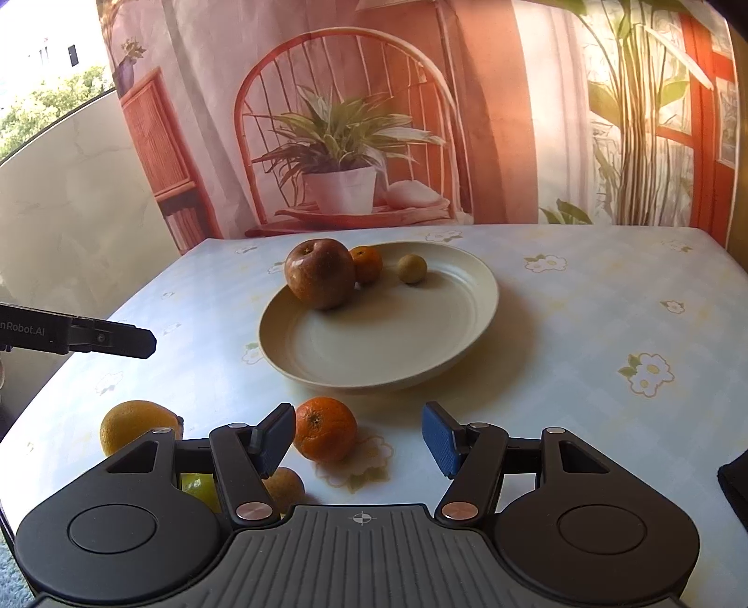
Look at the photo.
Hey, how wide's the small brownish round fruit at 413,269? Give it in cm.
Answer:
2.9 cm
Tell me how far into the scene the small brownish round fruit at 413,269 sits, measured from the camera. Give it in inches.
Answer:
12.3 in
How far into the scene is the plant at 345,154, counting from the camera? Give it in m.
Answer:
0.527 m
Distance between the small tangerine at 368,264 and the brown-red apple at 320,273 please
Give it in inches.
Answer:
2.4 in
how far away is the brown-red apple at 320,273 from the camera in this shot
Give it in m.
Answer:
0.285 m
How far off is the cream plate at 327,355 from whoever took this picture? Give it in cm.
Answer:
27.0 cm
